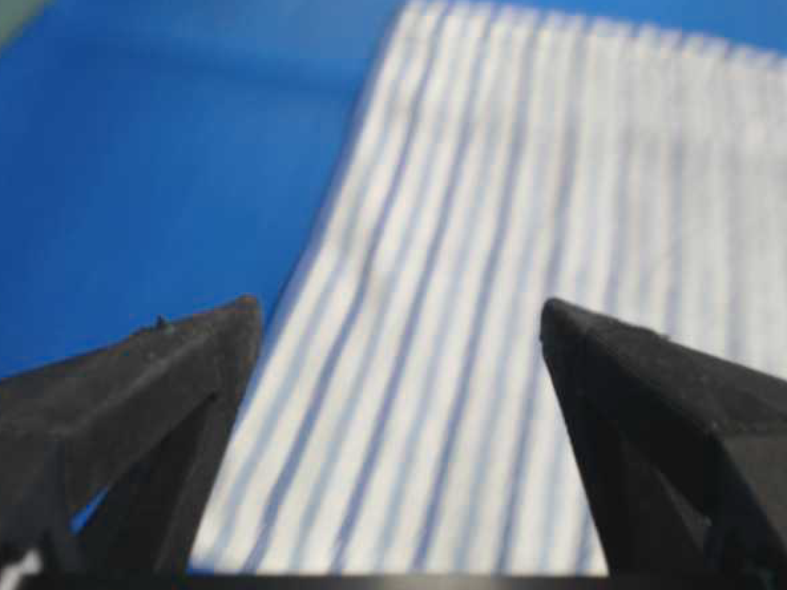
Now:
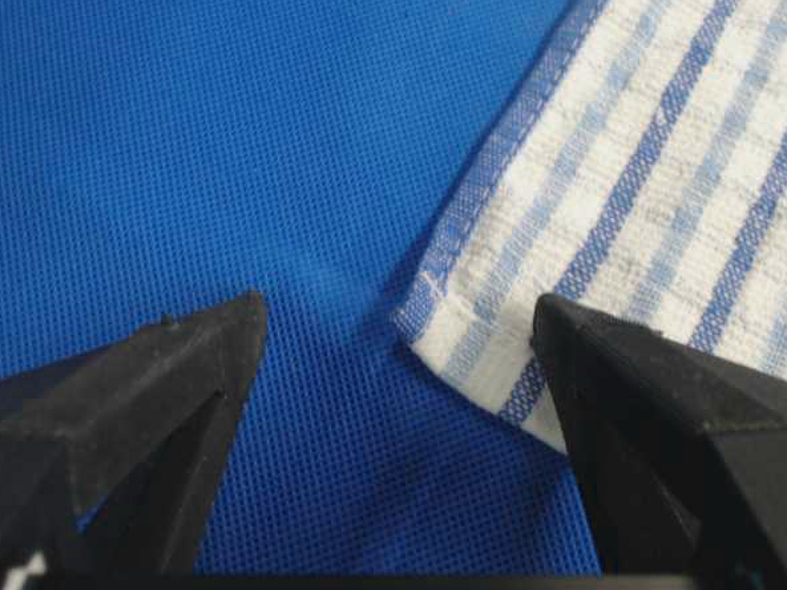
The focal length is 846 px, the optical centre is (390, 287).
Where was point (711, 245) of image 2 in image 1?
[342, 476]
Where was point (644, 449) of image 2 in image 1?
on the gripper
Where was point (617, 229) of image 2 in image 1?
[289, 478]
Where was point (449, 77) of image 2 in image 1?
hidden
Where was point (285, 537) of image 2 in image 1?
out of view
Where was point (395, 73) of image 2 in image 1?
hidden
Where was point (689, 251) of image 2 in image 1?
[330, 482]
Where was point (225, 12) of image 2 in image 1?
hidden
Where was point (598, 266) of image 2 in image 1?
[280, 501]
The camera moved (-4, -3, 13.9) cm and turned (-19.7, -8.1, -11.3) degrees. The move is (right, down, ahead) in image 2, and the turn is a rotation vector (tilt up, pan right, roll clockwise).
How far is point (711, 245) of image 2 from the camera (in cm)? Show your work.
Match in image 1: (342, 476)
Lens distortion: small
Without the rotation = (342, 476) rotated by (19.7, 8.1, 11.3) degrees = (455, 182)
Disparity in x = 455 - 711 = -256 px
Pixels from centre = 455 - 390 = 65 px
Depth = (focal length · move right - pixels from centre · move ahead) / disparity = (846 · (-4) - 65 · 13.9) / (-256) = (-3384 - 903.5) / (-256) = -4287.5 / (-256) = 16.7 cm
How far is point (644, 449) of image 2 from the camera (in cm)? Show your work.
Match in image 1: it moves with the camera, so can't triangulate
Depth by eye ≈ 10.9 cm
